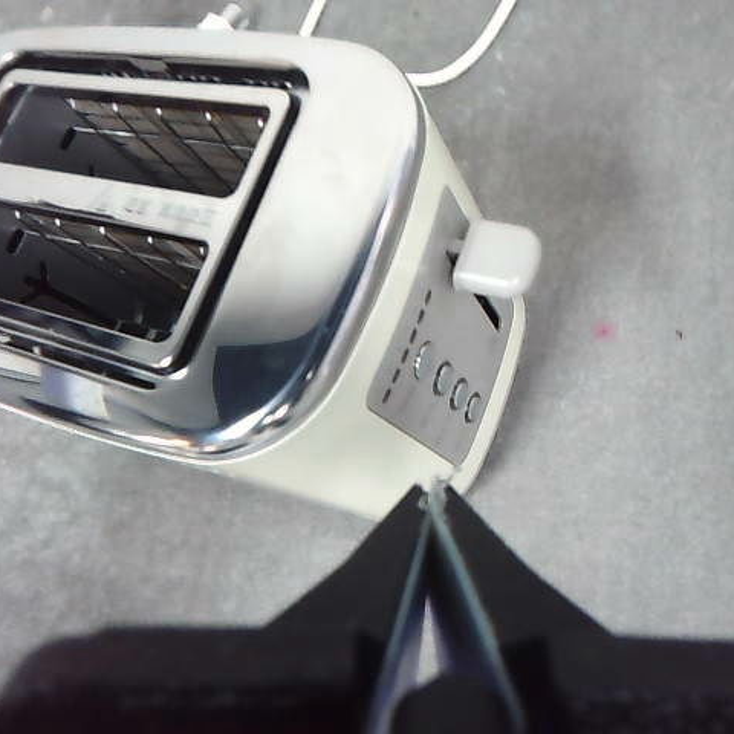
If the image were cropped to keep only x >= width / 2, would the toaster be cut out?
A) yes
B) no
A)
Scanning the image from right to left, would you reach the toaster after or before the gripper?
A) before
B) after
B)
